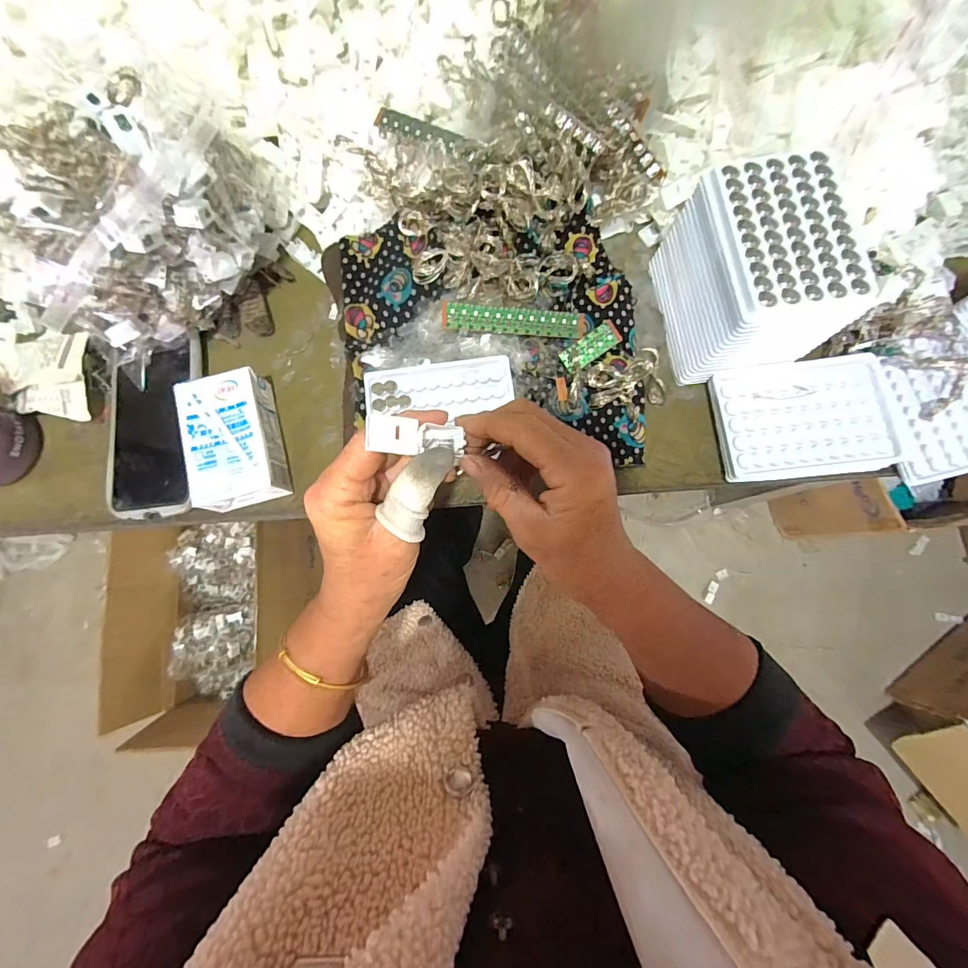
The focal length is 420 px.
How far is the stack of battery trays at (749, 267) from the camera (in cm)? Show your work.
Opposite edges: (656, 300), (867, 249)
Real size ≈ 17.7 cm
Apparent size = √((867 - 656)² + (300 - 249)²) = 217 px
Distance = focal length × real size / apparent size = 420 × 17.7 / 217 = 34.3 cm
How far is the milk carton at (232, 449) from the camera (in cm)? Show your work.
Opposite edges: (215, 374), (244, 508)
Real size ≈ 11.8 cm
Apparent size = √((244 - 215)² + (508 - 374)²) = 137 px
Distance = focal length × real size / apparent size = 420 × 11.8 / 137 = 36.2 cm
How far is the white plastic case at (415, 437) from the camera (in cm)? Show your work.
Opposite edges: (365, 431), (465, 445)
Real size ≈ 5.5 cm
Apparent size = √((465 - 365)² + (445 - 431)²) = 101 px
Distance = focal length × real size / apparent size = 420 × 5.5 / 101 = 22.9 cm
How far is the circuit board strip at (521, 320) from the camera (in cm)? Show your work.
Opposite edges: (441, 315), (585, 328)
Real size ≈ 12.7 cm
Apparent size = √((585 - 441)² + (328 - 315)²) = 145 px
Distance = focal length × real size / apparent size = 420 × 12.7 / 145 = 36.8 cm
